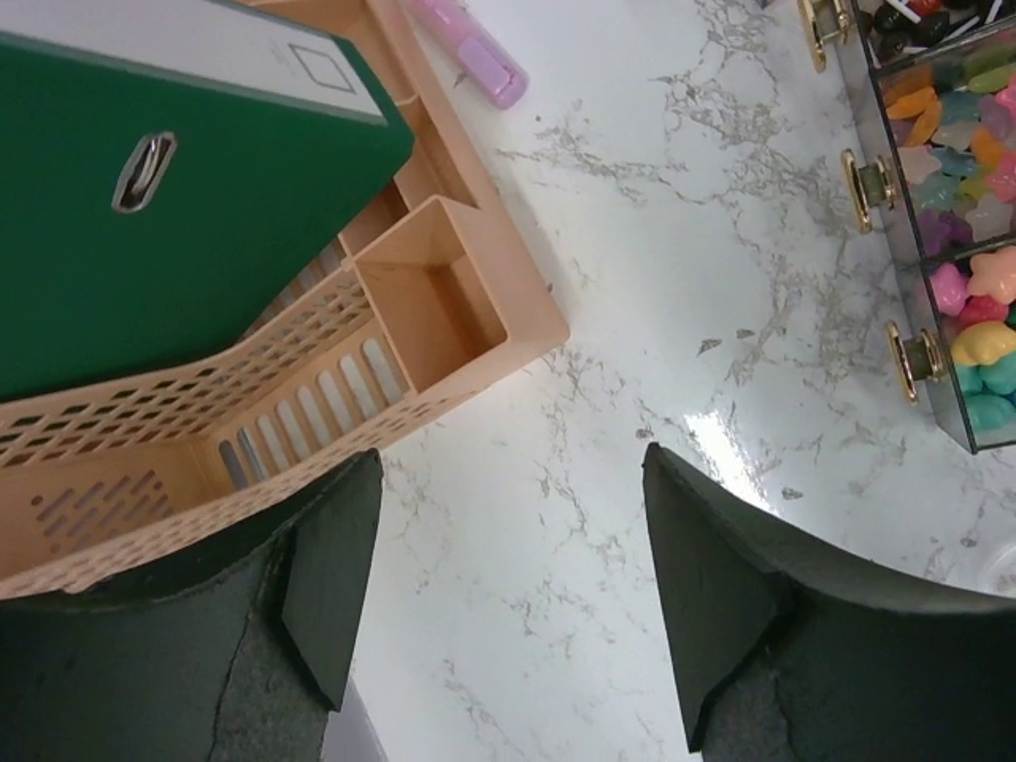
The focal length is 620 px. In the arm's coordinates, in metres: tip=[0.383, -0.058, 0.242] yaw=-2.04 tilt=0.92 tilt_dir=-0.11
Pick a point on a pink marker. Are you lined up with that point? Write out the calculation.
Pink marker: at (469, 45)
Spot straight below the gripper: (683, 402)
Error right in the image ≈ -0.121 m
Error up in the image ≈ 0.214 m
Image right, in the arm's axes = (cos(yaw), sin(yaw)) = (cos(-2.04), sin(-2.04)) = (-0.452, -0.892)
Image up, in the arm's axes = (-sin(yaw), cos(yaw)) = (0.892, -0.452)
Move = error right · image right + error up · image up = -0.121 · (-0.452, -0.892) + 0.214 · (0.892, -0.452) = (0.246, 0.011) m
New position = tip + move = (0.383, -0.058) + (0.246, 0.011) = (0.629, -0.047) m
Distance to move = √(0.246² + 0.011²) = 0.246 m
Lined up (within 0.02 m)? 0.246 ≥ 0.02, so no
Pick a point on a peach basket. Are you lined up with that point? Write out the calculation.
Peach basket: at (397, 334)
Spot straight below the gripper: (683, 402)
Error right in the image ≈ -0.135 m
Error up in the image ≈ 0.038 m
Image right, in the arm's axes = (cos(yaw), sin(yaw)) = (cos(-2.04), sin(-2.04)) = (-0.452, -0.892)
Image up, in the arm's axes = (-sin(yaw), cos(yaw)) = (0.892, -0.452)
Move = error right · image right + error up · image up = -0.135 · (-0.452, -0.892) + 0.038 · (0.892, -0.452) = (0.095, 0.103) m
New position = tip + move = (0.383, -0.058) + (0.095, 0.103) = (0.478, 0.045) m
Distance to move = √(0.095² + 0.103²) = 0.140 m
Lined up (within 0.02 m)? 0.140 ≥ 0.02, so no
